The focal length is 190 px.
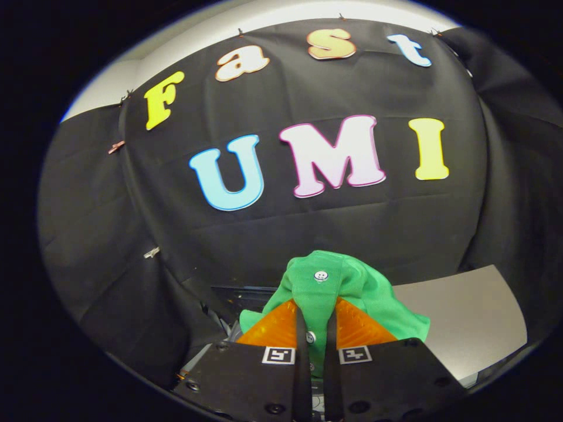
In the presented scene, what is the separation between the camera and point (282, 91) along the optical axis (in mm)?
594

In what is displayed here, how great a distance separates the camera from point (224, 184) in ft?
2.530

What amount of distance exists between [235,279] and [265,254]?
28.7 centimetres

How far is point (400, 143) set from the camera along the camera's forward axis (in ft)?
1.963

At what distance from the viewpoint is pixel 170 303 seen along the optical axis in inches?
38.40

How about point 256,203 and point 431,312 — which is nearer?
point 431,312

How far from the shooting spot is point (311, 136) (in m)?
0.654

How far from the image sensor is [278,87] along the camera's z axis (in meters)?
0.588

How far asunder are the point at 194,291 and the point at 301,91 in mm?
1360

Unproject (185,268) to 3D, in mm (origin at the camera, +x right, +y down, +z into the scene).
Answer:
(-597, 374, 1005)

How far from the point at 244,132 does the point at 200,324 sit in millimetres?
1461

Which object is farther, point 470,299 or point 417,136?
point 417,136

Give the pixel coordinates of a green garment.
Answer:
[343, 287]

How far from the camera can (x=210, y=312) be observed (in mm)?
1140

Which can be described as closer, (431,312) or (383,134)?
(431,312)

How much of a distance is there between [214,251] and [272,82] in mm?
898

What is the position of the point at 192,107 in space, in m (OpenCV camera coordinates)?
(-0.419, -0.512, 0.653)

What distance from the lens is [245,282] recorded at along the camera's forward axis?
0.964 metres
